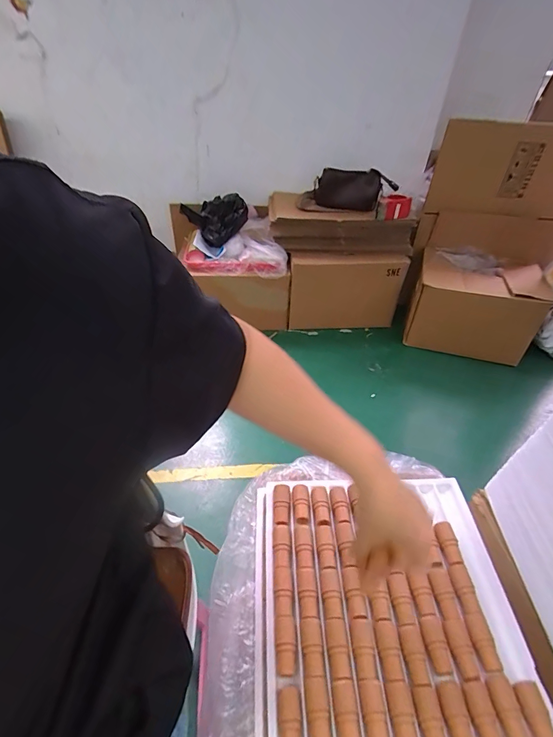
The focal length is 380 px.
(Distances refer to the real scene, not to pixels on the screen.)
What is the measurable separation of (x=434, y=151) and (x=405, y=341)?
2.781ft

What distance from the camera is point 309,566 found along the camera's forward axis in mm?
506

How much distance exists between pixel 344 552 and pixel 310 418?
242 mm

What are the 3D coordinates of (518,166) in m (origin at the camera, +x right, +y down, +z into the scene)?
(0.877, -0.733, 1.362)

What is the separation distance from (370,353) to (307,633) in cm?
130.3

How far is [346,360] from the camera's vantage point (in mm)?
1627

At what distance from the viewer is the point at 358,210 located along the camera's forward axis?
150.2 cm

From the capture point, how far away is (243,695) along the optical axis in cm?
44.9

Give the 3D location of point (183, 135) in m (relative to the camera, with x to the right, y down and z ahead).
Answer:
(-0.352, -0.882, 1.420)

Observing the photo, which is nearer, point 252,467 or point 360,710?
point 360,710

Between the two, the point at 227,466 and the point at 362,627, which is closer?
the point at 362,627

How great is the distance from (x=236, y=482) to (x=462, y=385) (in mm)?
972

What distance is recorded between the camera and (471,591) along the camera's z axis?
1.609 feet

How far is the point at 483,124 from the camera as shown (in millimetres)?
1239

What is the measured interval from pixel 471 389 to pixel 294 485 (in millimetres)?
1161

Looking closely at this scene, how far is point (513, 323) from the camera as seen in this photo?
142.3 cm

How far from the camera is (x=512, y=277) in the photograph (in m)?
1.550

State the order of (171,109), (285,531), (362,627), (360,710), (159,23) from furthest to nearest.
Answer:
(171,109) > (159,23) > (285,531) > (362,627) > (360,710)

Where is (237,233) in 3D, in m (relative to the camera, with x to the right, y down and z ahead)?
(-0.158, -0.551, 1.526)

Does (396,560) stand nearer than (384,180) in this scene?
Yes

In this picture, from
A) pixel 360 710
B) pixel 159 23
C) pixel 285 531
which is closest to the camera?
pixel 360 710

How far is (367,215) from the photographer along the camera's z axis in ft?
4.873

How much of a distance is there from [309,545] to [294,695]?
6.35 inches
